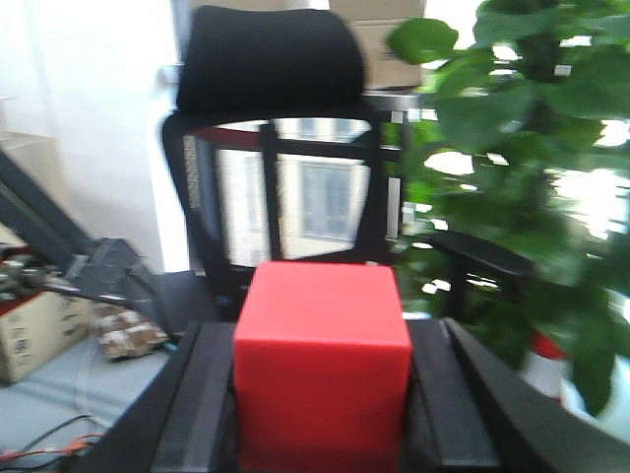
- Range to the smooth bright-red cube at pixel (x=322, y=345)? Roughly is fine.
- approximately 8 centimeters
- Which one is deeper in the image, the spot at (x=15, y=361) or the spot at (x=470, y=406)?
- the spot at (x=15, y=361)
- The spot at (x=326, y=254) vs the spot at (x=130, y=18): is the first one farther from the camera? True or false?
- false
- Depth ordering question: the spot at (x=283, y=250) in front of the spot at (x=373, y=207) relative to the camera? True or false?
- false
